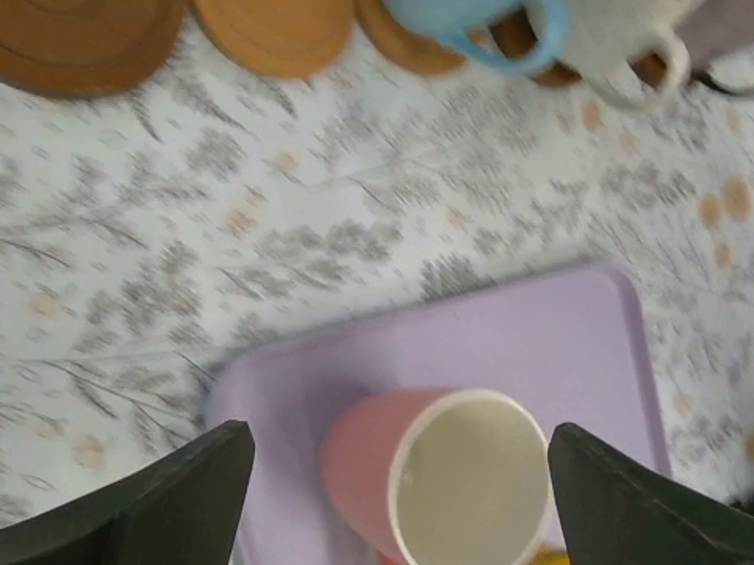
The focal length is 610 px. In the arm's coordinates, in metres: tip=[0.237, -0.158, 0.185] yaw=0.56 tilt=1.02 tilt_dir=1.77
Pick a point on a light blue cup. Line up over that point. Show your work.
Light blue cup: pixel (435, 2)
Spot straight below the gripper: (225, 405)
Gap right in the image ~ 0.089 m
Gap up in the image ~ 0.205 m
Image right, in the arm's axes = (cos(yaw), sin(yaw)) = (cos(0.56), sin(0.56)) = (0.847, 0.531)
Image up, in the arm's axes = (-sin(yaw), cos(yaw)) = (-0.531, 0.847)
Move = gap right * image right + gap up * image up = 0.089 * (0.847, 0.531) + 0.205 * (-0.531, 0.847) = (-0.033, 0.221) m
Goal = tip + move = (0.237, -0.158) + (-0.033, 0.221) = (0.204, 0.063) m
Distance to move = sqrt((-0.033)**2 + 0.221**2) = 0.223 m
Already lined up (within 0.02 m)? 0.223 >= 0.02, so no
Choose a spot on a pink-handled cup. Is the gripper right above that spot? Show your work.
Pink-handled cup: pixel (435, 471)
Spot straight below the gripper: (225, 405)
Gap right in the image ~ 0.104 m
Gap up in the image ~ -0.037 m
Image right, in the arm's axes = (cos(yaw), sin(yaw)) = (cos(0.56), sin(0.56)) = (0.847, 0.531)
Image up, in the arm's axes = (-sin(yaw), cos(yaw)) = (-0.531, 0.847)
Move = gap right * image right + gap up * image up = 0.104 * (0.847, 0.531) + (-0.037) * (-0.531, 0.847) = (0.108, 0.024) m
Goal = tip + move = (0.237, -0.158) + (0.108, 0.024) = (0.345, -0.134) m
Distance to move = sqrt(0.108**2 + 0.024**2) = 0.111 m
Lined up (within 0.02 m)? 0.111 >= 0.02, so no
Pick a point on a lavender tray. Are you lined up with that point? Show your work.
Lavender tray: pixel (557, 341)
Spot straight below the gripper: (225, 405)
Gap right in the image ~ 0.216 m
Gap up in the image ~ 0.038 m
Image right, in the arm's axes = (cos(yaw), sin(yaw)) = (cos(0.56), sin(0.56)) = (0.847, 0.531)
Image up, in the arm's axes = (-sin(yaw), cos(yaw)) = (-0.531, 0.847)
Move = gap right * image right + gap up * image up = 0.216 * (0.847, 0.531) + 0.038 * (-0.531, 0.847) = (0.163, 0.147) m
Goal = tip + move = (0.237, -0.158) + (0.163, 0.147) = (0.400, -0.011) m
Distance to move = sqrt(0.163**2 + 0.147**2) = 0.219 m
Lined up (within 0.02 m)? 0.219 >= 0.02, so no
